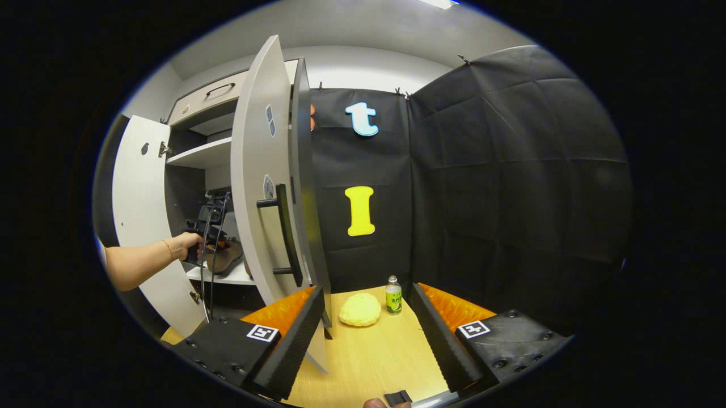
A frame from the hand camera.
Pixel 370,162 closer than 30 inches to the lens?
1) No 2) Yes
1
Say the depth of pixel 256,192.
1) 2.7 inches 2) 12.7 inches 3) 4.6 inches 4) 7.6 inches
4
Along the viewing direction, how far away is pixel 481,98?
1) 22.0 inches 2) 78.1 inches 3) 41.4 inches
1
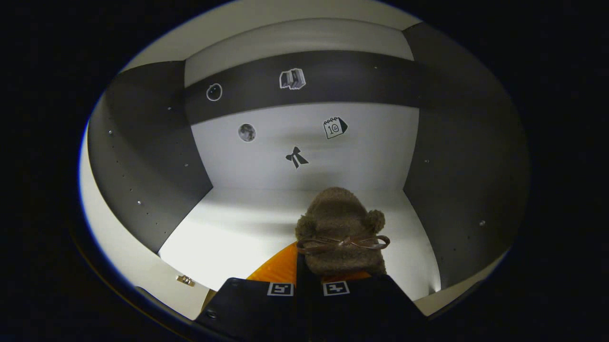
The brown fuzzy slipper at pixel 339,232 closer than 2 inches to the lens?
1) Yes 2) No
2
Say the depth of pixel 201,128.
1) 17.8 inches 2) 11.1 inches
2
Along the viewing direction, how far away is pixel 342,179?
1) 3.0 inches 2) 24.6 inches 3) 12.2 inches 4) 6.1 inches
3
